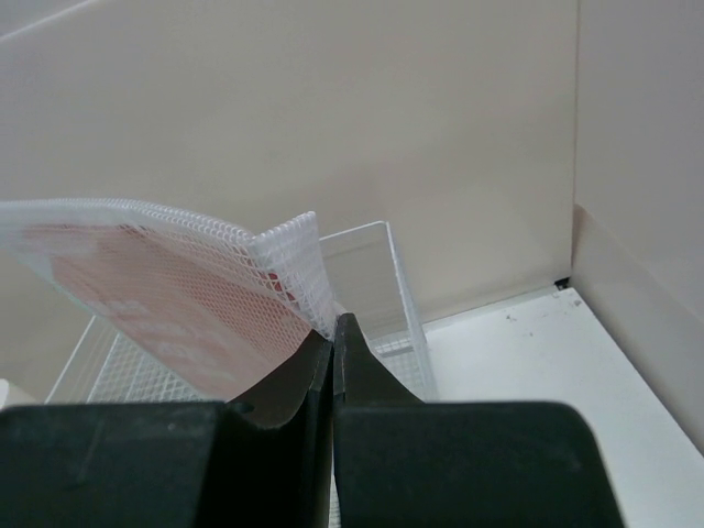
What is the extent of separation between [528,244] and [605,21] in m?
0.301

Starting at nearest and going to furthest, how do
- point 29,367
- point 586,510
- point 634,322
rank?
1. point 586,510
2. point 634,322
3. point 29,367

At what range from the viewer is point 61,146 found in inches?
18.12

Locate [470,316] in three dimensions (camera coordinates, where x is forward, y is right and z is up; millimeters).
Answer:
(690, 184, -78)

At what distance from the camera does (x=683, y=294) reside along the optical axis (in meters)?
0.426

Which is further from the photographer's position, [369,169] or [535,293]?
[535,293]

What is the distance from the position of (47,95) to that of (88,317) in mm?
321

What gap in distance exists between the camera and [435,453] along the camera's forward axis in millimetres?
31

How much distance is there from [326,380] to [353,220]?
1.593 feet

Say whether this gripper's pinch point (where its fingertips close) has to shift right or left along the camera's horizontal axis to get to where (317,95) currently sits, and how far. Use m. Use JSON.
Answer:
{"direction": "left", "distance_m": 0.034}

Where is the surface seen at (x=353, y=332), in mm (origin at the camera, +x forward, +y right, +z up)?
(122, 0, -18)

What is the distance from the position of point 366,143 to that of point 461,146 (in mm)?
114

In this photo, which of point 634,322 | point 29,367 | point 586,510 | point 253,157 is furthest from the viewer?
point 29,367

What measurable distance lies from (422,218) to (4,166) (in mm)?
487

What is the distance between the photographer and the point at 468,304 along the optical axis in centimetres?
69.4

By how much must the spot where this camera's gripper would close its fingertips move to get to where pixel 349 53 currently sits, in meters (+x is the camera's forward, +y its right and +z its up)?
(0.285, 0.000, 0.234)

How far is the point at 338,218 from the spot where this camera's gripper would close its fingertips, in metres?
0.423

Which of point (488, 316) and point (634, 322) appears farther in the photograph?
point (488, 316)

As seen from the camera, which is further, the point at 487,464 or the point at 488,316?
the point at 488,316

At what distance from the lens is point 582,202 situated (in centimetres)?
57.2

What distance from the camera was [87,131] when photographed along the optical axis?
45.3 centimetres

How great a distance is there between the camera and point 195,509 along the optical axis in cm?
2.9

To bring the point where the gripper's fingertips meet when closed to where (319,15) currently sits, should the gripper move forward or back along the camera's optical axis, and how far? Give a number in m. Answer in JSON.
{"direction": "forward", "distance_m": 0.259}

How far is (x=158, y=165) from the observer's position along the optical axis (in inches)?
19.18

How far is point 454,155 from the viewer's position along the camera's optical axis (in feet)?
1.719

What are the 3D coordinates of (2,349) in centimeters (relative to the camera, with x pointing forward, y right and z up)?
(64.0, -52.3, -12.2)

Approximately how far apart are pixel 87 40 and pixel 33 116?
104 mm
